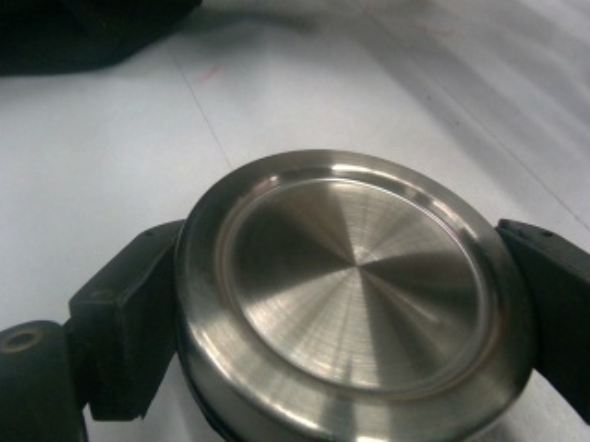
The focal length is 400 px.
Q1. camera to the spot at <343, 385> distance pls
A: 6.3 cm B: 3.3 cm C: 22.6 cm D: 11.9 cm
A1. A

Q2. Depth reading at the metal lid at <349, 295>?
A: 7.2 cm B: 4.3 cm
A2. A

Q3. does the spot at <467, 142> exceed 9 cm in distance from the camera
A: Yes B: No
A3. A

